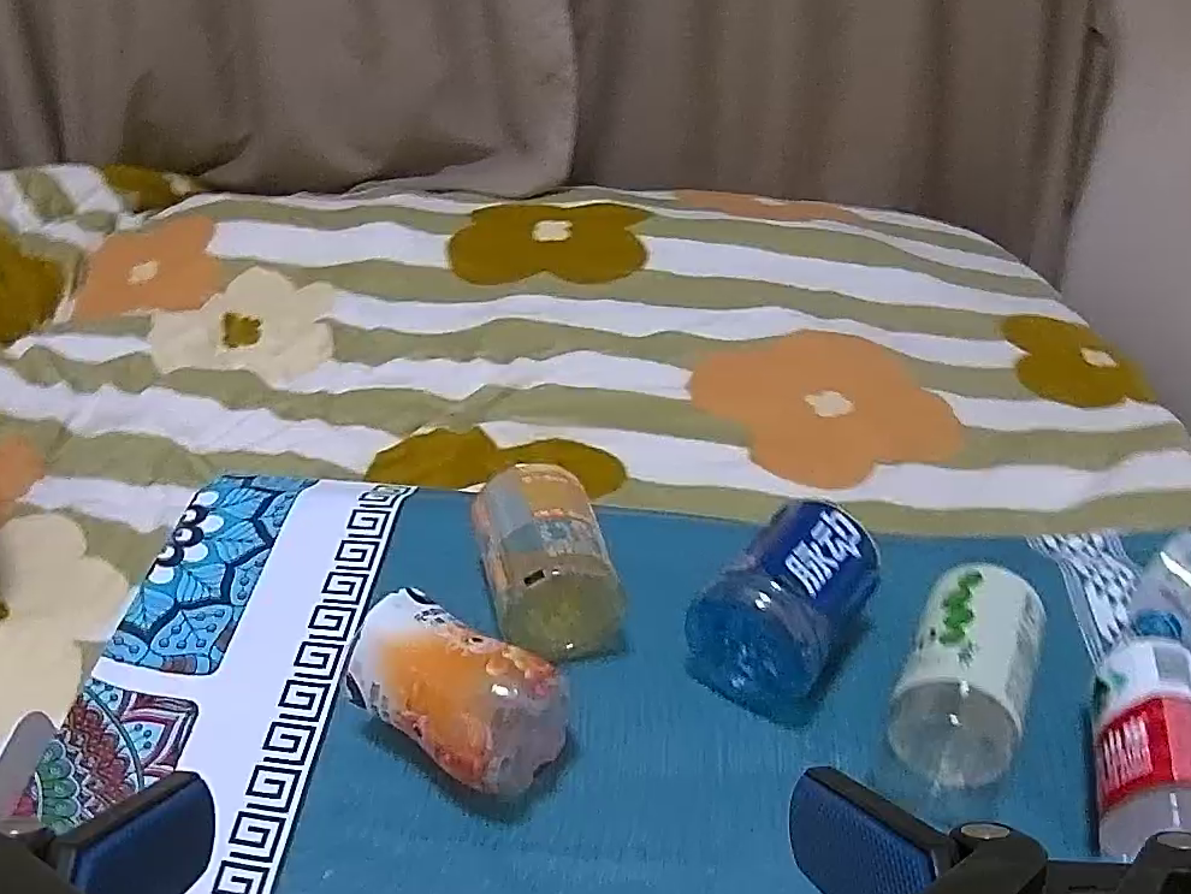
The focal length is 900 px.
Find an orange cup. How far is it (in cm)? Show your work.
Pixel: (461, 710)
Edge pixels: (356, 643), (561, 756)
Size in pixels = sqrt((561 - 356)^2 + (756 - 643)^2) = 234 px
Physical size: about 9.6 cm
Depth = focal length * physical size / size in pixels = 900 * 9.6 / 234 = 36.9 cm
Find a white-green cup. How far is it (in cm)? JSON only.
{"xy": [966, 674], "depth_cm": 32.9}
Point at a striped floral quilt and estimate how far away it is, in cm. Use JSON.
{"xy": [521, 343], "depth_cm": 97.9}
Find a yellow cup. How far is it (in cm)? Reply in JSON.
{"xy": [547, 560], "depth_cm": 39.3}
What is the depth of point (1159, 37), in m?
0.863
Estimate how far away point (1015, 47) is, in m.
1.123
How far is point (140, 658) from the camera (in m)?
0.429
